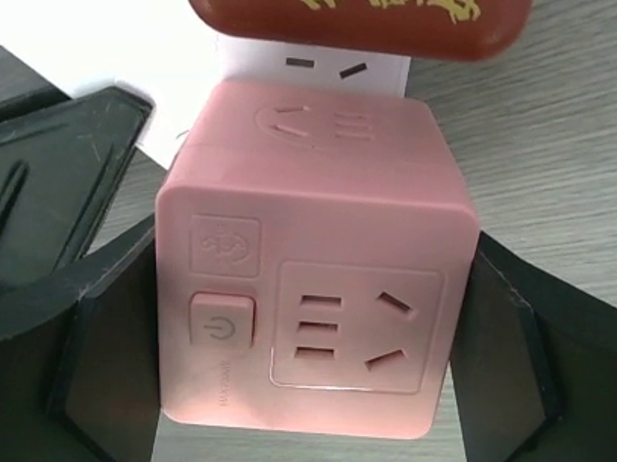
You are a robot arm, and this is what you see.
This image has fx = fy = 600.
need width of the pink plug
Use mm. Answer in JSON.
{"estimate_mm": 57}
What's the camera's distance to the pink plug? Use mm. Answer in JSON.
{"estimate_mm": 106}
